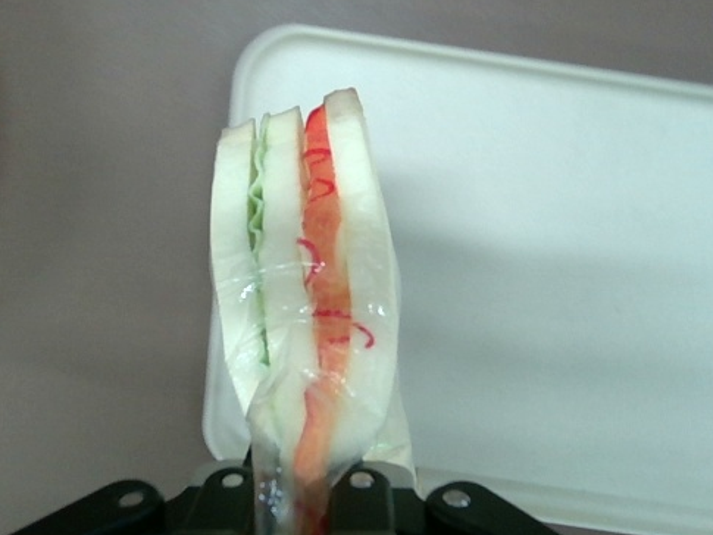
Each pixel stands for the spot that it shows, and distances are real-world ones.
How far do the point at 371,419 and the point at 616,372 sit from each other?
26.0 cm

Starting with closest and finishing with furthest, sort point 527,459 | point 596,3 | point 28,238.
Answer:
point 596,3, point 28,238, point 527,459

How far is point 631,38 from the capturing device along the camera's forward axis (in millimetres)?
297

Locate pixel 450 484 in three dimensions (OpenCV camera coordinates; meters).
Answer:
(0.019, 0.043, 0.114)

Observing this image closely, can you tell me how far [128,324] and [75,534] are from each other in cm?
26.1

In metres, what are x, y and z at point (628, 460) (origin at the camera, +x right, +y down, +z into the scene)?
(0.169, 0.120, 0.354)

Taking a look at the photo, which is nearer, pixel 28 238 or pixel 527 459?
pixel 28 238

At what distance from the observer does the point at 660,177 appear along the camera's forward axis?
12.35 inches

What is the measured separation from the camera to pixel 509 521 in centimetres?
10.4

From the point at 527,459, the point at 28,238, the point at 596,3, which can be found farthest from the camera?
the point at 527,459

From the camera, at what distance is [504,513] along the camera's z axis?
106mm

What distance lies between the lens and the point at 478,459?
35.7 centimetres

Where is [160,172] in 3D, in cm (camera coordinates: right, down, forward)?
(-11.1, -5.4, 32.3)

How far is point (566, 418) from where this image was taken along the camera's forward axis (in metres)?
0.35

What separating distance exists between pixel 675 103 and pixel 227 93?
24.4 centimetres

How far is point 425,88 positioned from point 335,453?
230mm

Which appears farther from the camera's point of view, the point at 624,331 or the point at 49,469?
the point at 49,469

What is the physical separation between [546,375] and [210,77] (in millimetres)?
259

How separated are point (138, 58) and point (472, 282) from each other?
0.23m

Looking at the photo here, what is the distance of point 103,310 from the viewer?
13.54 inches

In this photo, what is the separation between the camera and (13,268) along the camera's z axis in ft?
1.11

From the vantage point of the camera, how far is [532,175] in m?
0.32

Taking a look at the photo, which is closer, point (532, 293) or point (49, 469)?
point (532, 293)
